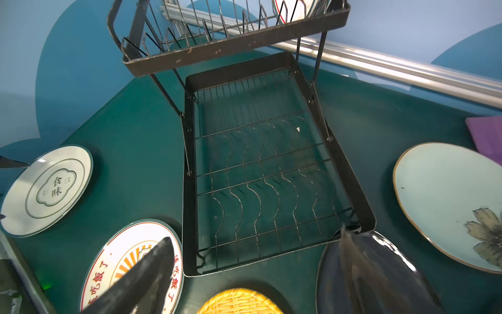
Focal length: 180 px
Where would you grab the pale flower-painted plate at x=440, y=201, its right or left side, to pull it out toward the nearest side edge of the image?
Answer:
right
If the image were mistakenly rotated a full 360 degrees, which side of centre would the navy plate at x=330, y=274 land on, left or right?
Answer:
right
